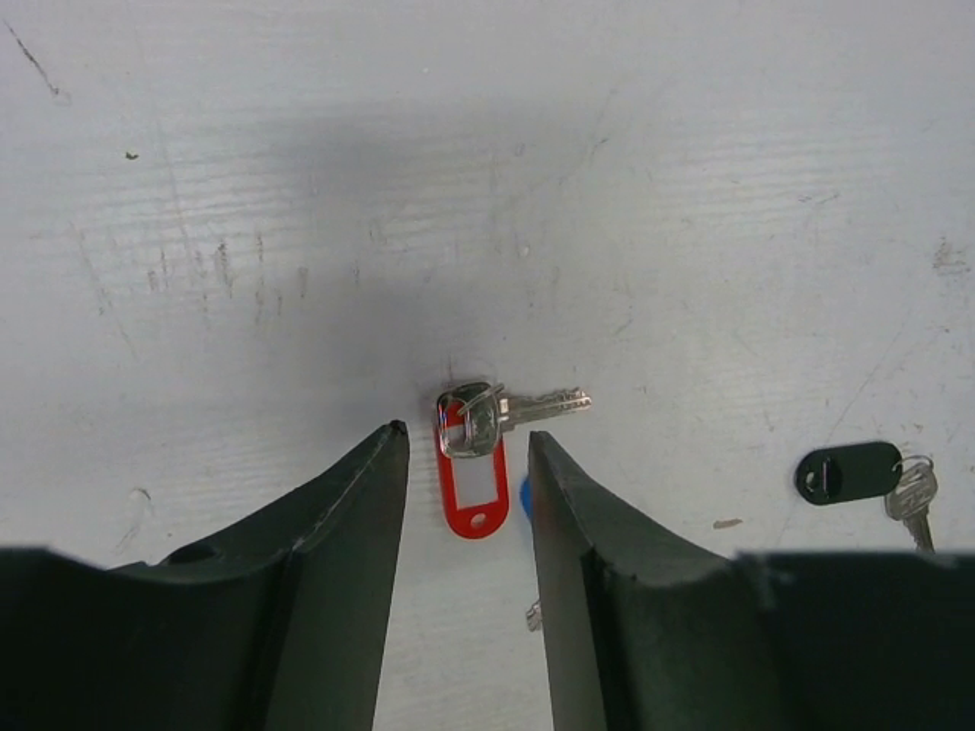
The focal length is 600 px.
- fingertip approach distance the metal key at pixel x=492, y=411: 3 centimetres
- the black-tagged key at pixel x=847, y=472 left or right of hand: right
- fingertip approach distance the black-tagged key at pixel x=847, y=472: 4 centimetres
